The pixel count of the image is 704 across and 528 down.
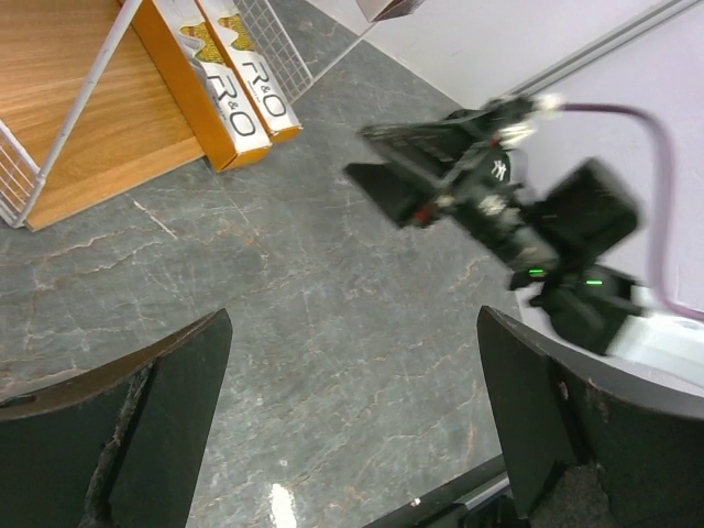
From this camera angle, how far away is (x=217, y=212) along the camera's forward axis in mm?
420

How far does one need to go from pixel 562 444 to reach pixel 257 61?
0.458 metres

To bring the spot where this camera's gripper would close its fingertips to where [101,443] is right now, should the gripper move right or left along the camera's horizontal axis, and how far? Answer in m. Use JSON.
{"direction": "left", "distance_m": 0.043}

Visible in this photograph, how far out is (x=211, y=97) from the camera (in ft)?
1.264

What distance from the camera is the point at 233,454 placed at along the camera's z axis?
362 mm

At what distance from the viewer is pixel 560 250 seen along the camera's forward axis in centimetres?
37.5

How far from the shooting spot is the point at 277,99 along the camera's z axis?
1.473ft

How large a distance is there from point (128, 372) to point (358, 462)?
1.355 feet

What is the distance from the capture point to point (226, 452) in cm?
35.8

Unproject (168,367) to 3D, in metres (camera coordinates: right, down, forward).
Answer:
(-0.044, 0.024, 0.100)

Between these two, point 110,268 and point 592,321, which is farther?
point 592,321

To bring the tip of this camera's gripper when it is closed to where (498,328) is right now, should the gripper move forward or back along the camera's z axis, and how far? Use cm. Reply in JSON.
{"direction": "back", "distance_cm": 2.3}

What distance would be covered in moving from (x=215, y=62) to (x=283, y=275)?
0.216m

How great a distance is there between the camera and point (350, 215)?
56.8 centimetres

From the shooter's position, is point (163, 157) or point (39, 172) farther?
point (163, 157)

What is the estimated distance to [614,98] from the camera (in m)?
0.821

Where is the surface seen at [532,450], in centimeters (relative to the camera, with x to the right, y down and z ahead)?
(4.2, 4.4, 10.3)

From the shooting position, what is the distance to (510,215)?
376mm

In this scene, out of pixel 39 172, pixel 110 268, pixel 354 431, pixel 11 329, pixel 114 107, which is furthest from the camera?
pixel 354 431

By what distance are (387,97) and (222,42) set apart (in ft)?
1.214

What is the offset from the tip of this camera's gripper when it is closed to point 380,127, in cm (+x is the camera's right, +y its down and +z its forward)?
(1.9, -12.8, 19.0)

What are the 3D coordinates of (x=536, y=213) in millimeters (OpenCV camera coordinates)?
(155, -45, 373)

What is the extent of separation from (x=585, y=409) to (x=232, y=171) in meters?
0.426

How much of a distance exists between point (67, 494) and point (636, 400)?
93mm

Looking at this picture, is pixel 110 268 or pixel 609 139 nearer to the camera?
pixel 110 268

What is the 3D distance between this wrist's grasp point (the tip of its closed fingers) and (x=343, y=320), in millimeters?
355

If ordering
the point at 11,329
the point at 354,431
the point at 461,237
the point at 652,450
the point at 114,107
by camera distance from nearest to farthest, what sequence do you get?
the point at 652,450 → the point at 11,329 → the point at 114,107 → the point at 354,431 → the point at 461,237
